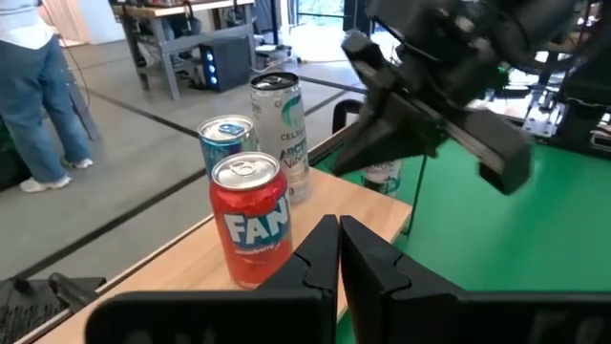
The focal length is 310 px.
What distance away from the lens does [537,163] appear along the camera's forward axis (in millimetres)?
576

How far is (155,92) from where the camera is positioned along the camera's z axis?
11.745 ft

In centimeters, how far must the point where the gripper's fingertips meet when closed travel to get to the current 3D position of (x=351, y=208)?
30.3

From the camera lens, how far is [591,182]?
52.2 cm

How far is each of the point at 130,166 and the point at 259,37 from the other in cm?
261.7

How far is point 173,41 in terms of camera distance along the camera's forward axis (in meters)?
3.188

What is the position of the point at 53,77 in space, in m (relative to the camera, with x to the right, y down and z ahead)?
(-1.563, -0.591, 1.882)

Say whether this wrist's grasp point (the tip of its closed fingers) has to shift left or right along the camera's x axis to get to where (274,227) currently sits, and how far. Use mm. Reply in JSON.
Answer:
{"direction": "left", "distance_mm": 39}

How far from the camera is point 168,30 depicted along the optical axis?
10.562 ft

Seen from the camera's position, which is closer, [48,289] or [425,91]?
[425,91]

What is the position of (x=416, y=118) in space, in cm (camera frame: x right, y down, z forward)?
(7.4, -3.9, 21.2)

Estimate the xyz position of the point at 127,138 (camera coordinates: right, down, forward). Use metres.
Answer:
(-1.525, -0.305, 2.594)

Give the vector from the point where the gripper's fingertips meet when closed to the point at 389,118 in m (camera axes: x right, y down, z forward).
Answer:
(0.049, -0.060, 0.117)

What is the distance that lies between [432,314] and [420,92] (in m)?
0.208

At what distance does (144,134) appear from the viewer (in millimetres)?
2657

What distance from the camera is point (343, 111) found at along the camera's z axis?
745 millimetres

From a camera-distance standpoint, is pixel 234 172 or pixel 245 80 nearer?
pixel 234 172

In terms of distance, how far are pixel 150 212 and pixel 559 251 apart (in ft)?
6.110

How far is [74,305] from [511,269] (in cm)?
49.6

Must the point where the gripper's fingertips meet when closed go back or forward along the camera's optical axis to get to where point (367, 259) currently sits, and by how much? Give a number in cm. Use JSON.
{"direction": "back", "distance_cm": 3.7}

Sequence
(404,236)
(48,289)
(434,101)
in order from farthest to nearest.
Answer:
(48,289) > (404,236) > (434,101)

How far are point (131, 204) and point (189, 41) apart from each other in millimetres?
2215

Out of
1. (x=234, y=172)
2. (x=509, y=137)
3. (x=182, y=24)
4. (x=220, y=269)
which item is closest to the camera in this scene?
(x=509, y=137)

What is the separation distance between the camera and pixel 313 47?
4319 mm

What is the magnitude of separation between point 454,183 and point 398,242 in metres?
0.186

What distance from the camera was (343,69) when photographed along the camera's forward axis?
3.965 meters
